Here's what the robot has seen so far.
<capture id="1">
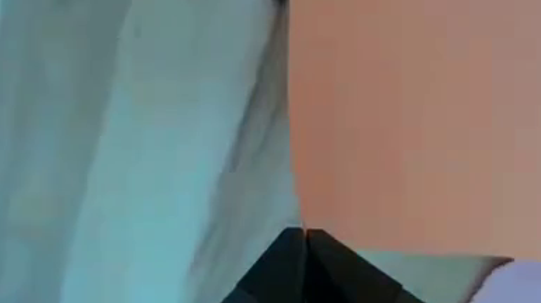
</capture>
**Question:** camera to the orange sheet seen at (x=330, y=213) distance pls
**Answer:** 18.6 centimetres

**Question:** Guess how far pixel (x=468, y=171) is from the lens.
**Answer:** 18.0 centimetres

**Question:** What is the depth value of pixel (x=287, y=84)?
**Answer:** 17.0 centimetres

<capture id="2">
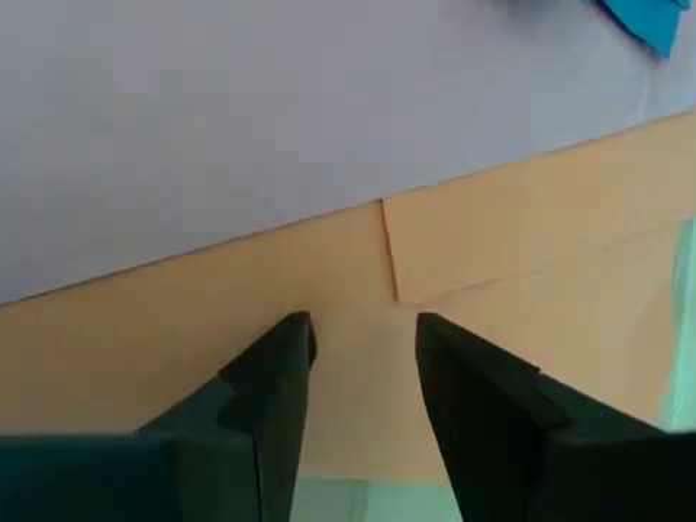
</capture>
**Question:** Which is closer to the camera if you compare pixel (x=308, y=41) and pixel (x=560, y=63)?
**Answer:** pixel (x=308, y=41)

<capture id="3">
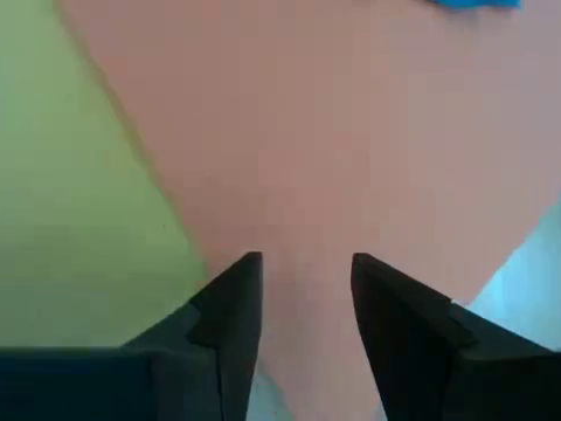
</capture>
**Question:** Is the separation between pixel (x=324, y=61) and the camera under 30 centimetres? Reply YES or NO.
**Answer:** YES

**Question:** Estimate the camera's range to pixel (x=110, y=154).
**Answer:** 9.8 centimetres

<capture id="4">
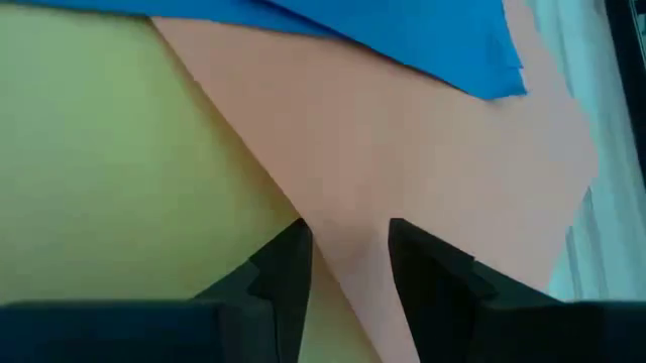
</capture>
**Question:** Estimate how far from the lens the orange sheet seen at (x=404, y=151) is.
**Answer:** 15.3 centimetres

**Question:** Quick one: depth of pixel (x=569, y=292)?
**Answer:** 21.1 centimetres

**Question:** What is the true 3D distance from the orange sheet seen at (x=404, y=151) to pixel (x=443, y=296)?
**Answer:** 9.3 centimetres

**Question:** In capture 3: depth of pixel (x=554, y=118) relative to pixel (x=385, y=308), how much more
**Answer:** 14.2 centimetres

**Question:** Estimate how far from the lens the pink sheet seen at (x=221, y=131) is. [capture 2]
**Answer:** 9.7 centimetres

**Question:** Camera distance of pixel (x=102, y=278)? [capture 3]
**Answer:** 9.4 centimetres

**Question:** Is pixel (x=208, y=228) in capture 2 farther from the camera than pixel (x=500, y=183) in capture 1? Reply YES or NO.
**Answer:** NO

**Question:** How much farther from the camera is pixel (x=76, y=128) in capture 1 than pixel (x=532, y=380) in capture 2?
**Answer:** 10.3 centimetres

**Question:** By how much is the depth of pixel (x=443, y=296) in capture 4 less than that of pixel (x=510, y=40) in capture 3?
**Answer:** 13.8 centimetres

